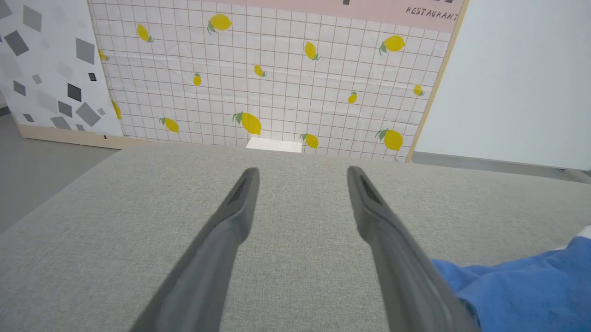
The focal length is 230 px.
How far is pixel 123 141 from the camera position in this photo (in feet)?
3.357

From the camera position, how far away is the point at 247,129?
0.953 m

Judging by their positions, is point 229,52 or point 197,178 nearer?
point 197,178

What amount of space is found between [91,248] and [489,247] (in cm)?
43.9

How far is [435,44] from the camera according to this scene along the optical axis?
75.6cm

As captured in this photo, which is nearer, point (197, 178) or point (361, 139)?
point (197, 178)

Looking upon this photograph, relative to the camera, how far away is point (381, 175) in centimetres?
38.3

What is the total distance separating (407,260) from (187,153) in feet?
1.339

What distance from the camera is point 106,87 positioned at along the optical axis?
892mm

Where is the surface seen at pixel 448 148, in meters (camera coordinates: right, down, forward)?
(0.797, -0.047, 1.151)

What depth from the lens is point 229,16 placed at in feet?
2.443

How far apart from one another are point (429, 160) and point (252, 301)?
4.086ft

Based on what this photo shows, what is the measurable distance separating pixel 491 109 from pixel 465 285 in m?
1.198

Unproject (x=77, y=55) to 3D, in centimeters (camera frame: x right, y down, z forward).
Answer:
(-83.9, -39.4, 82.9)

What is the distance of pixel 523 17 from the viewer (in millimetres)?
844

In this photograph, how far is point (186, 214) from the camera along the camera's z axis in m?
0.269

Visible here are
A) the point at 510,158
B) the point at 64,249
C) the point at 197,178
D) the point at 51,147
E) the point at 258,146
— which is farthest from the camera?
the point at 510,158

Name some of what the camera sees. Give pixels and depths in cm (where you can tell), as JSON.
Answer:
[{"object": "garment", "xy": [521, 291]}, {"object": "lemon panel", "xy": [277, 83], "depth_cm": 84.9}]
